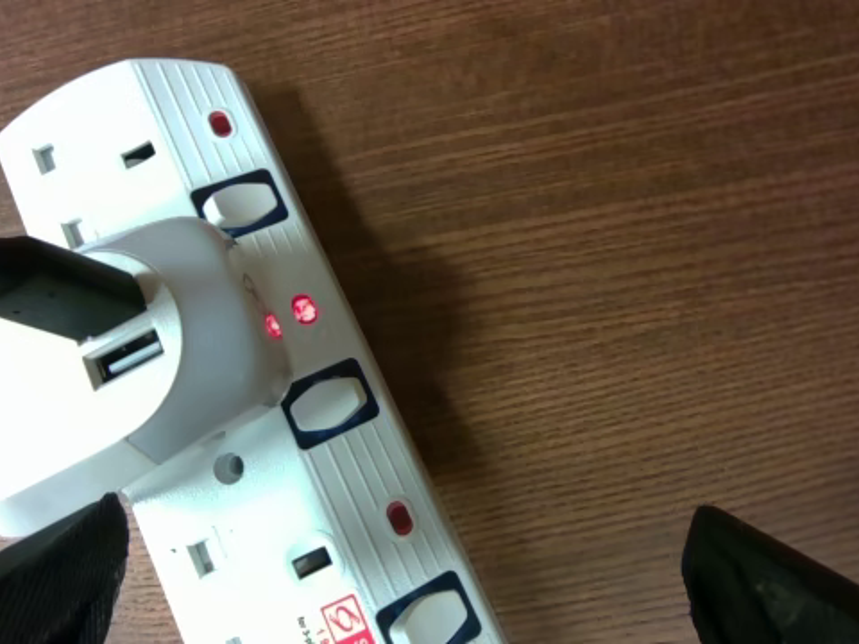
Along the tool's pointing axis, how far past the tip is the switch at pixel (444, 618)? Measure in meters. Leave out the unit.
0.018
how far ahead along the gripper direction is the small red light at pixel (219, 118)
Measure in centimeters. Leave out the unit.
8.6
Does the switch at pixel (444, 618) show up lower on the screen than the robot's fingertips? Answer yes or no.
Yes.
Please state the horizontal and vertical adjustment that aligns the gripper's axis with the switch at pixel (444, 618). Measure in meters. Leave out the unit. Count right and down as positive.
0.009, 0.043
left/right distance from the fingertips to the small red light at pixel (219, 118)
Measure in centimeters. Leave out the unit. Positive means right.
-4.9
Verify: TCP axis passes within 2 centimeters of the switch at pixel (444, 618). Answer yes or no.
No.
